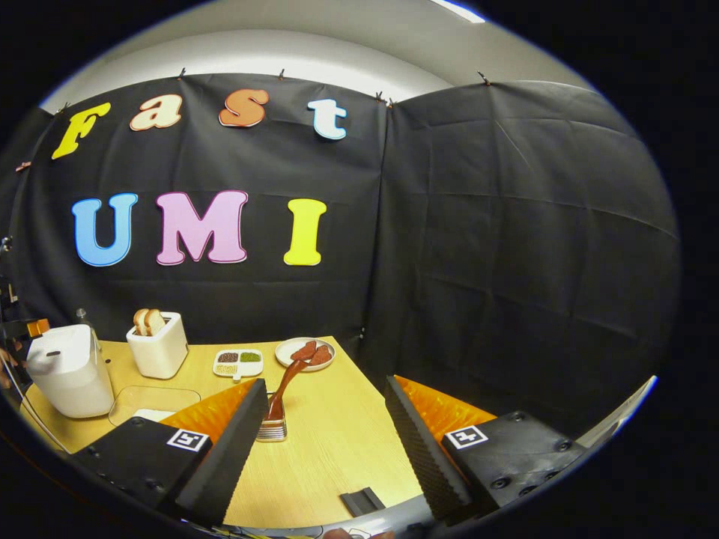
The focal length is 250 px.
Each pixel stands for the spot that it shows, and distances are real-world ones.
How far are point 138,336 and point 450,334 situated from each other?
3.303 ft

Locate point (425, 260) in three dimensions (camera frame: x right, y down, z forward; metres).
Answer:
(0.261, -0.042, 0.917)

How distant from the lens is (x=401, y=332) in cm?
98.6

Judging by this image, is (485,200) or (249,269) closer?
(485,200)

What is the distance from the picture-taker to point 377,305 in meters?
1.092

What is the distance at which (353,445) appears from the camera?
358 millimetres

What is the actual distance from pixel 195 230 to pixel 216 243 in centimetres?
10.1

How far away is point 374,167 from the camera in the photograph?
1.093 metres

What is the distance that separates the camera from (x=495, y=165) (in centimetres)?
67.6

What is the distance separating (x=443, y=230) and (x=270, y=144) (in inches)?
31.02

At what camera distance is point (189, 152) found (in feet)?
2.084

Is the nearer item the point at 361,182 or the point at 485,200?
the point at 485,200

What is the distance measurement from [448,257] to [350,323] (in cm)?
57.3

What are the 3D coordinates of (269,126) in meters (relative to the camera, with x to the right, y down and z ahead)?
(-0.354, -0.701, 0.793)

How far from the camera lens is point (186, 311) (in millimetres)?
733

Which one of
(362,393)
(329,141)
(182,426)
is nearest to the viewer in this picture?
(182,426)

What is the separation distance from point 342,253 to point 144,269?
83.1cm

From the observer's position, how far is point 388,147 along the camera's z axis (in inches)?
42.28

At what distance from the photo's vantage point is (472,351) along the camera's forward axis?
0.732m

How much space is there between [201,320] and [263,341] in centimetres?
28.0

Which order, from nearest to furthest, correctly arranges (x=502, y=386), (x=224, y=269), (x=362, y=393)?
1. (x=362, y=393)
2. (x=502, y=386)
3. (x=224, y=269)

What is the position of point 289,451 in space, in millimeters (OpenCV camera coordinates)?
(-118, 403, 319)
